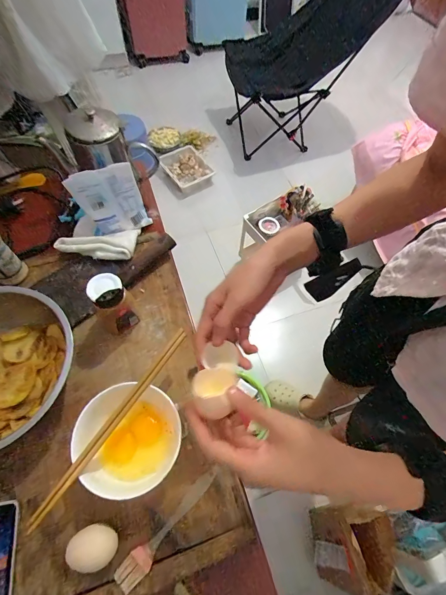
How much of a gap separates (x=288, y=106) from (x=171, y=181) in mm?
914

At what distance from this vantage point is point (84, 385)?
0.455 meters

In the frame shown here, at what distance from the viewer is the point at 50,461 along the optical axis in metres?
0.406

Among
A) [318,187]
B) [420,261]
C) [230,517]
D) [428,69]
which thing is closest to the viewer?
[428,69]

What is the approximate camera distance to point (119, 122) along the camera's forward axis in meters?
0.558

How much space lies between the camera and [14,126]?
1068 mm

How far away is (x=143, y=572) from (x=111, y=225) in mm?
520

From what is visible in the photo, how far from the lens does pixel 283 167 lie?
2.043 meters

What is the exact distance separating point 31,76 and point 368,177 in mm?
1222

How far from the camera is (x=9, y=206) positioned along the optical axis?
616mm

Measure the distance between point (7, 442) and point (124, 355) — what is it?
0.180 meters

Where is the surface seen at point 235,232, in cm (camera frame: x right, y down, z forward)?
(7.4, -37.8, 179.3)

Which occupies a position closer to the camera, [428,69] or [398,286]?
[428,69]

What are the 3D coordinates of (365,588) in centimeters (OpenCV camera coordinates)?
(35.7, 73.1, 76.9)

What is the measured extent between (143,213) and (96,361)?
12.13 inches

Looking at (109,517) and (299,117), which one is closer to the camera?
(109,517)

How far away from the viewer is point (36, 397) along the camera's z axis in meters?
0.420

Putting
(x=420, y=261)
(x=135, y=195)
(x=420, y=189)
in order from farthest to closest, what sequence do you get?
(x=135, y=195) → (x=420, y=261) → (x=420, y=189)

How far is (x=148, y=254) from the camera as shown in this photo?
0.553 metres

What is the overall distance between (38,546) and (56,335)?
0.861ft

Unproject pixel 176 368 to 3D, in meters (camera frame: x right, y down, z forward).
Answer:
(-0.074, 0.113, 0.491)

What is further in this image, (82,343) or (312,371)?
(312,371)

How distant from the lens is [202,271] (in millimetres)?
1928
